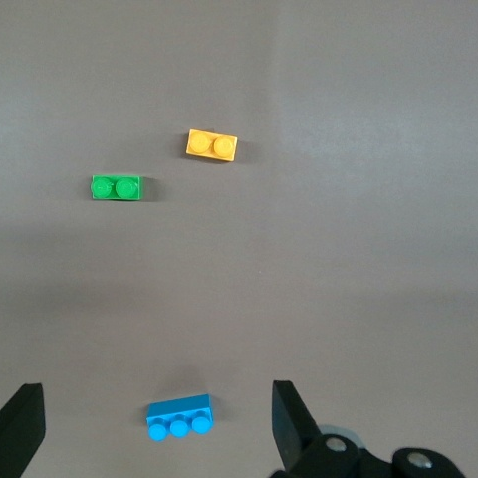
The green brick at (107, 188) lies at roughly 496 mm from the camera.
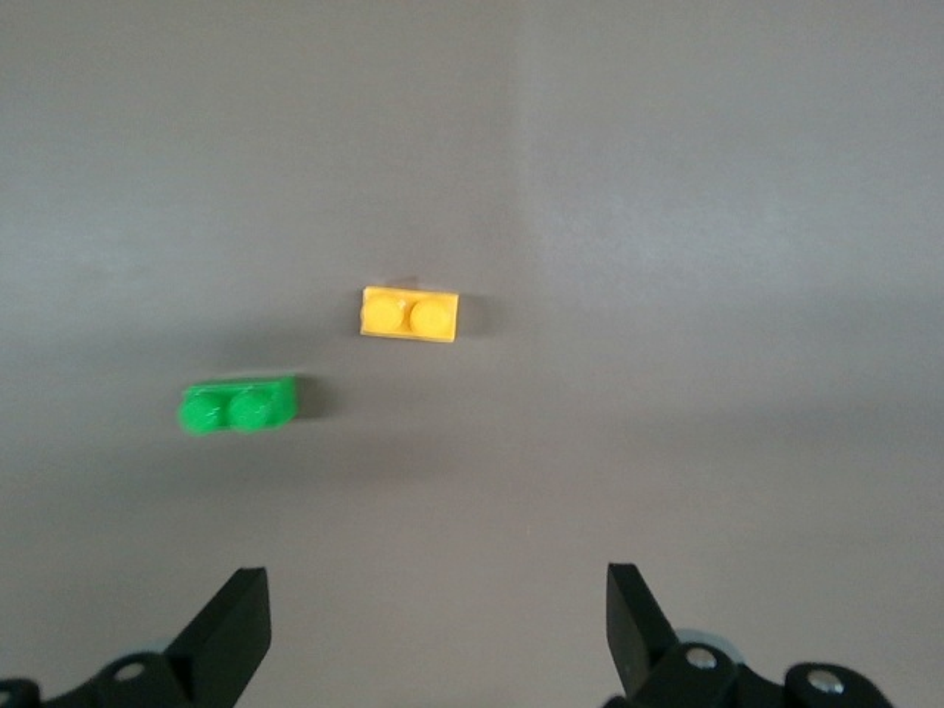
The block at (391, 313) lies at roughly 371 mm from the camera.
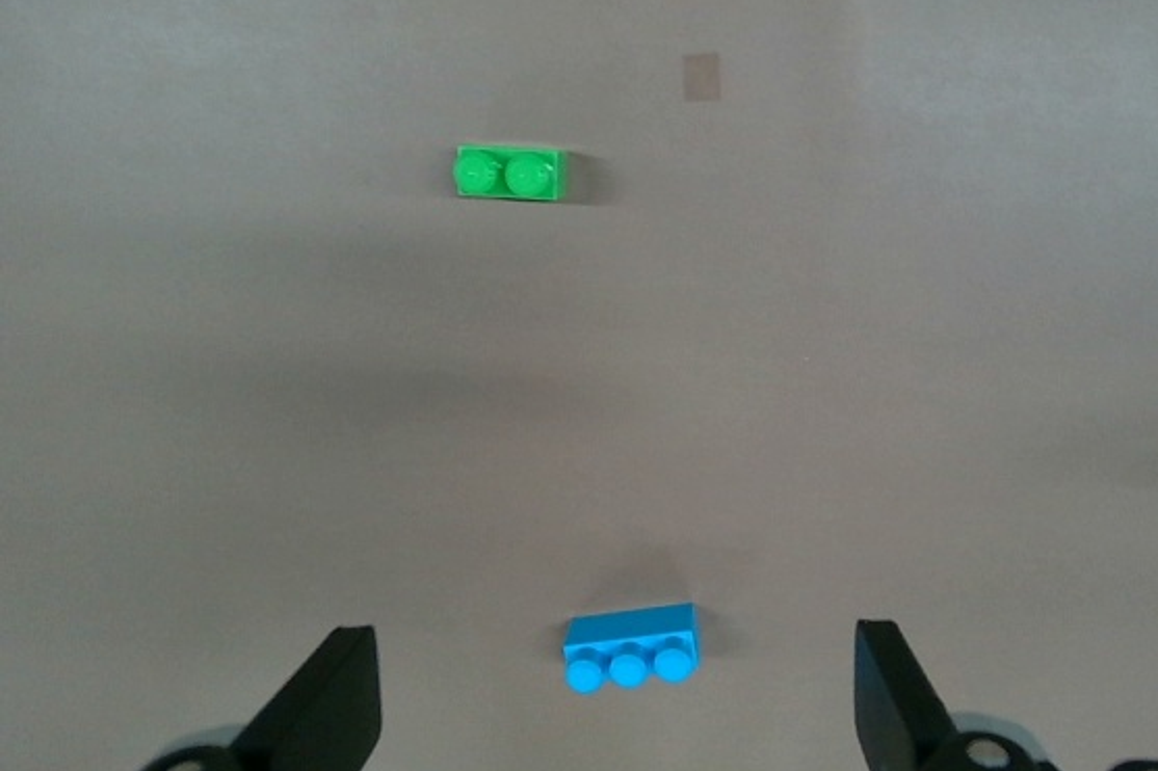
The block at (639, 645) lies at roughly 571 mm from the camera.
